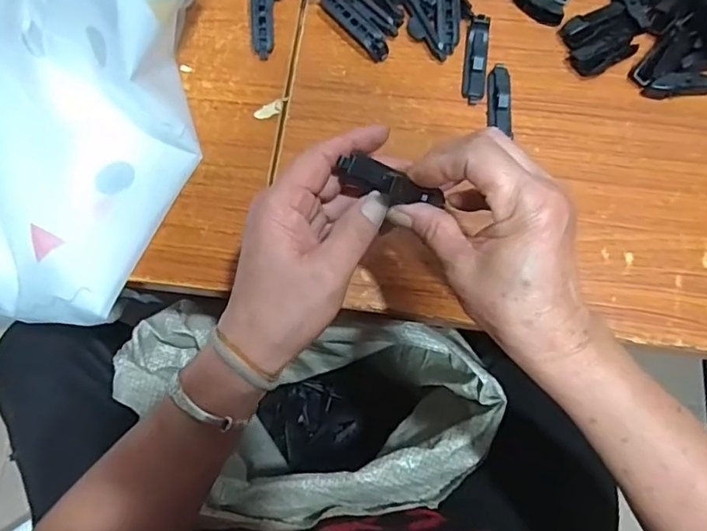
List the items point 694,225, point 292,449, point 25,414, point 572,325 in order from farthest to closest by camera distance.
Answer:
1. point 292,449
2. point 25,414
3. point 694,225
4. point 572,325

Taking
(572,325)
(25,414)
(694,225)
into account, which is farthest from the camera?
(25,414)

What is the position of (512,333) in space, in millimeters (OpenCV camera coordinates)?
(82, 35, 282)

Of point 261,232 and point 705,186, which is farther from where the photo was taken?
point 705,186

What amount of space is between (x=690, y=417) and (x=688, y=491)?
0.036m

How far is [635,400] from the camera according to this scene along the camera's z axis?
274mm

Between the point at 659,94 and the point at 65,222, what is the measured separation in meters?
0.475

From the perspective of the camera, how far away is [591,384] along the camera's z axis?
27.7 centimetres

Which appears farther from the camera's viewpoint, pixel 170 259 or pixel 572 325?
pixel 170 259

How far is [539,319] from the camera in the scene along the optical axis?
0.902ft

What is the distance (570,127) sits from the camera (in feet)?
1.436

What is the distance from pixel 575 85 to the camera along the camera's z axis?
447mm

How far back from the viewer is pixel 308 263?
282mm

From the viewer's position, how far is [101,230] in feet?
1.356

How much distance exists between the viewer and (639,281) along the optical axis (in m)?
0.405

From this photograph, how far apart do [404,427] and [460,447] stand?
109 mm

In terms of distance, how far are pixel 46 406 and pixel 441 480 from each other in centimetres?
35.9

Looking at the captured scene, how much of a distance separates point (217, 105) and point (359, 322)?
0.223 meters

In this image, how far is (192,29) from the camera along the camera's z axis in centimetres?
47.0

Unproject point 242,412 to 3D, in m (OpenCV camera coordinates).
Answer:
(-0.061, 0.081, 0.300)

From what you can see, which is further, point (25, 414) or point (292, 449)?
point (292, 449)

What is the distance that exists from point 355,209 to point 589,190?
0.221 meters

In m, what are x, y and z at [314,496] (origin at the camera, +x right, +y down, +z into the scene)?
(-0.032, 0.189, 0.446)
